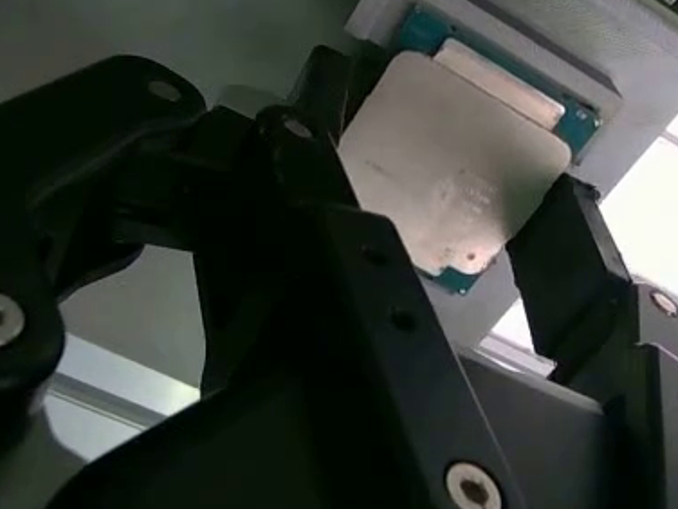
**Question:** How far into the scene is the surface at 556,387, counting from the camera? Reply in plain English.
**Answer:** Roughly 94 mm.

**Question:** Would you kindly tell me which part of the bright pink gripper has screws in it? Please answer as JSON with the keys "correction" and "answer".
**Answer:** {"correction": "The gripper is black, not bright pink.", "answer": "There are screws in its finger linkages."}

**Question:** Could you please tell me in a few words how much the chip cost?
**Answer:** I can't tell its price from a photo.

**Question:** Depth reading at the cpu at 446,159? Reply in plain English.
**Answer:** Its depth is about 143 mm.

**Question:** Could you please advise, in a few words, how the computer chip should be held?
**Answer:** Gently, by its edges.

